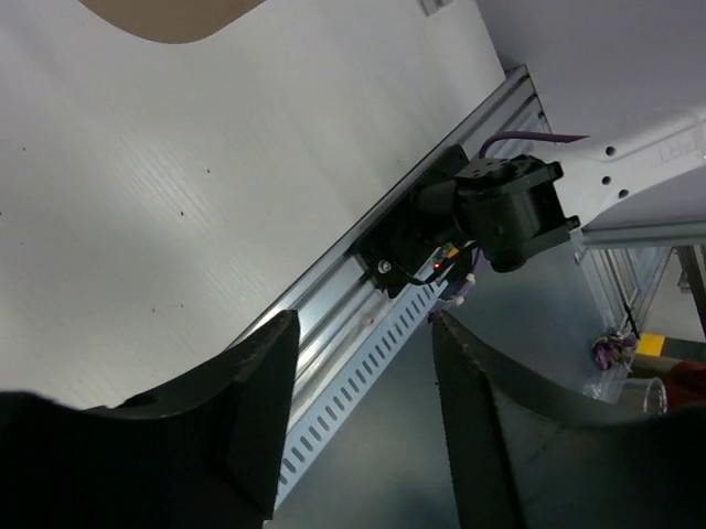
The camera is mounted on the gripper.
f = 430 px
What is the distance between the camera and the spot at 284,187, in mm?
It's roughly 364 mm from the lens.
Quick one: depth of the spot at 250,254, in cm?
The depth is 34.4 cm.
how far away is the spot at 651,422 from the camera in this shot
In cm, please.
4.0 cm.
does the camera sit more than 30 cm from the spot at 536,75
Yes.
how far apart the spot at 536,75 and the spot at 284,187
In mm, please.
About 455 mm.
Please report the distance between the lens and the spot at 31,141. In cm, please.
Estimated at 25.6 cm.
